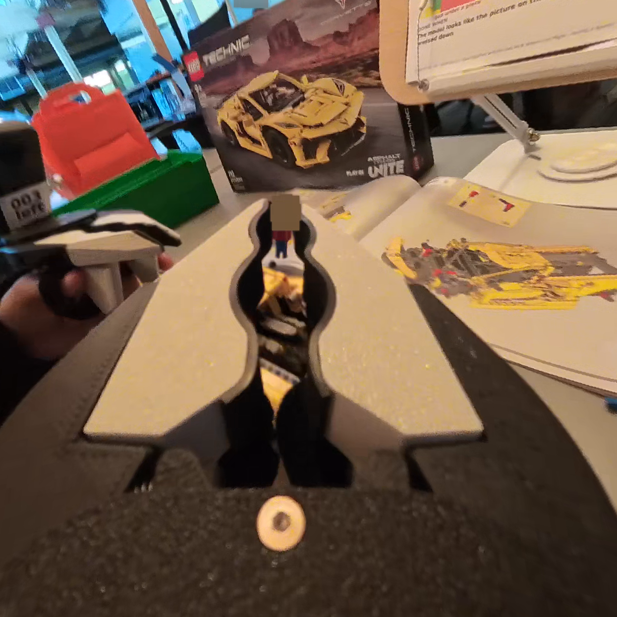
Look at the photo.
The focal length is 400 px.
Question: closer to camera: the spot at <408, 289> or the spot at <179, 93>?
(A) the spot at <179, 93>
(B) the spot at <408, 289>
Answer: (B)

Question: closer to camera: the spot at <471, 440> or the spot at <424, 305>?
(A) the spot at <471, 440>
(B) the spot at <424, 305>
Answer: (A)

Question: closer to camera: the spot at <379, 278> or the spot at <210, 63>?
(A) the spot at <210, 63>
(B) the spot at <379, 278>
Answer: (B)

